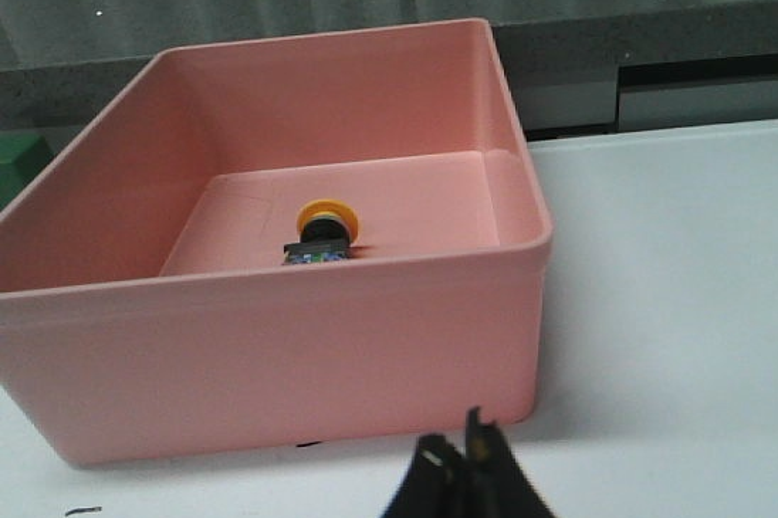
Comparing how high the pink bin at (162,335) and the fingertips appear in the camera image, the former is higher.
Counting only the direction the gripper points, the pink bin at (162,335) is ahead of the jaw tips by 15.1 centimetres.
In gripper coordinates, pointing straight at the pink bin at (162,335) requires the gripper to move down.
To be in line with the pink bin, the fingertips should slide 11.6 centimetres left.
